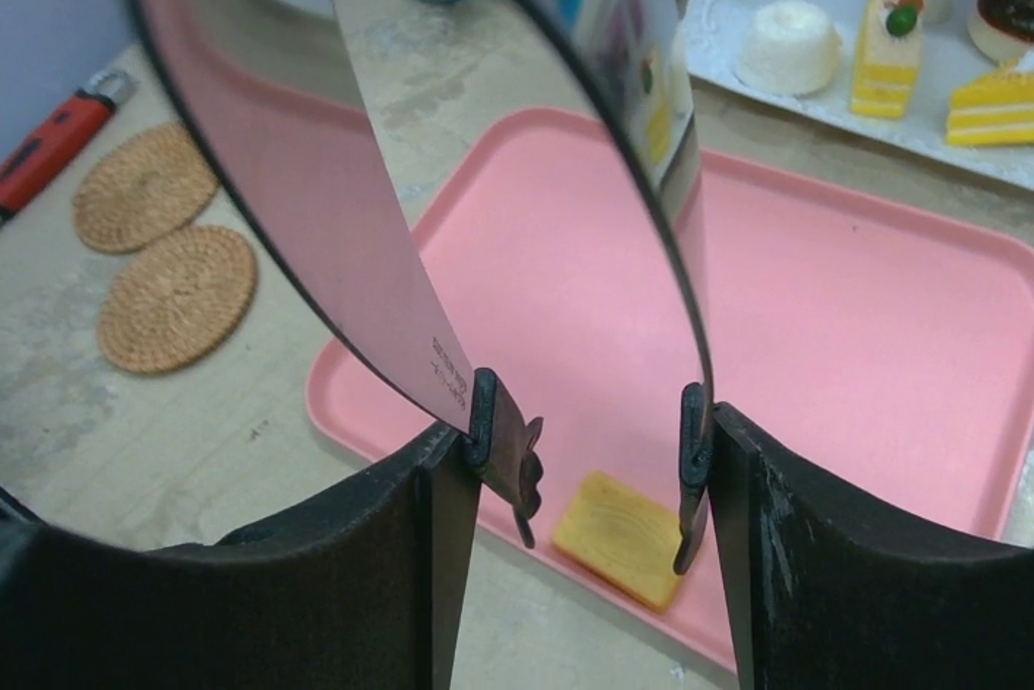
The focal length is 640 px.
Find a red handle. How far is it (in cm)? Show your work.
Location: (72, 124)
Opposite edges: (28, 138), (61, 171)
Apparent size = √((61 − 28)² + (171 − 138)²) = 47 px
Actual size ≈ 3.4 cm
Distance = focal length × actual size ÷ apparent size = 640 × 3.4 ÷ 47 = 46.3 cm
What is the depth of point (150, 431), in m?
0.33
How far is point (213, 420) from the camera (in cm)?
32.8
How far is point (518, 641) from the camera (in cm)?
25.5
